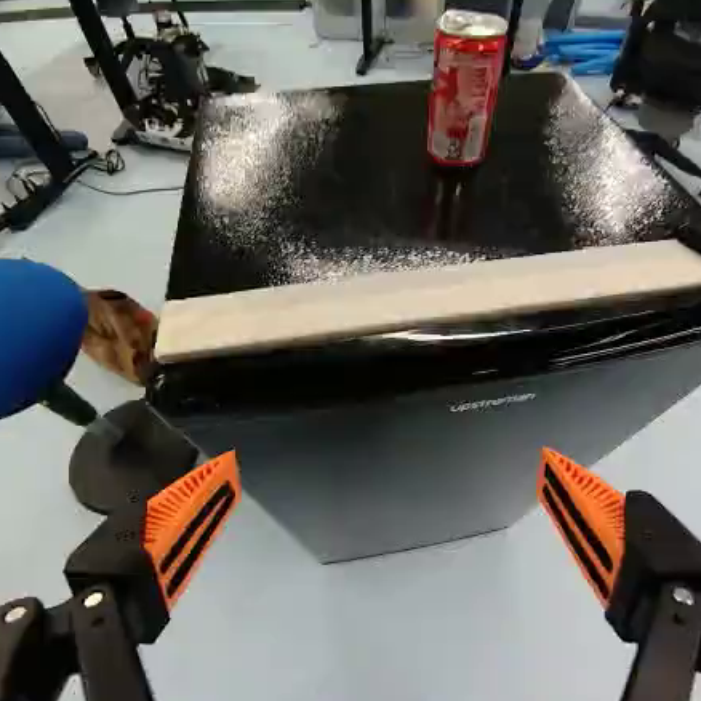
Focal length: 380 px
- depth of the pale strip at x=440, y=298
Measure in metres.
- approx. 0.280 metres
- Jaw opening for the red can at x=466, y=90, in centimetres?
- approx. 5.6 centimetres
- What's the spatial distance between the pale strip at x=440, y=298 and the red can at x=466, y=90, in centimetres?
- approx. 18.8 centimetres
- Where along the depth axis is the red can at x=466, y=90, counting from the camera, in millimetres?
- approx. 317 millimetres
